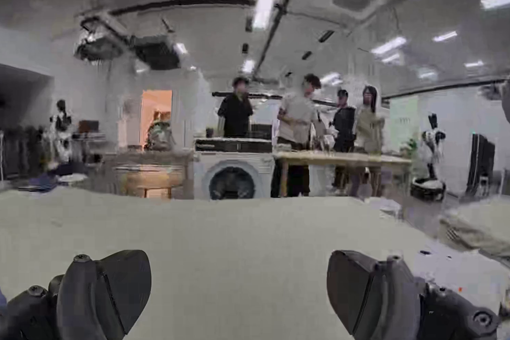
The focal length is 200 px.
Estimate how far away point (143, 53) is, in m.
4.580
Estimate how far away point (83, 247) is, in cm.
39.9
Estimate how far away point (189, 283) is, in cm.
35.8
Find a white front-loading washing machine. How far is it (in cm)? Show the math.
Location: (232, 168)
Opposite edges: (194, 168), (272, 168)
Size in pixels = 272 - 194 = 78 px
Real size ≈ 58.3 cm
Depth = focal length * real size / size in pixels = 200 * 58.3 / 78 = 149.5 cm
